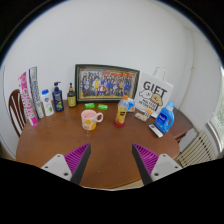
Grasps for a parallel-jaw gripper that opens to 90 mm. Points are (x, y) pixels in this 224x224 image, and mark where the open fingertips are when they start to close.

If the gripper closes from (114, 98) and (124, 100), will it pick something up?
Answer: No

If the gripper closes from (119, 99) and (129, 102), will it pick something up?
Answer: Yes

